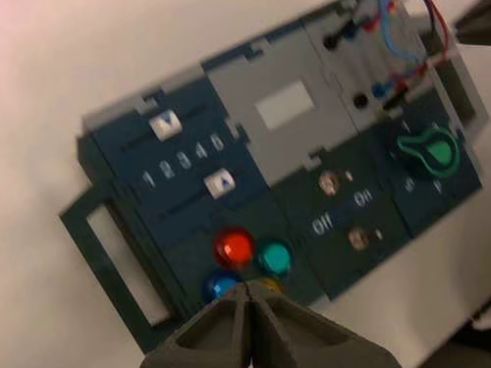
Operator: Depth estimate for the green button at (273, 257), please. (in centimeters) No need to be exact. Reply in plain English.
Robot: The depth of the green button at (273, 257) is 33 cm.
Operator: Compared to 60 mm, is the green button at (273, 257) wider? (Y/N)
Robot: N
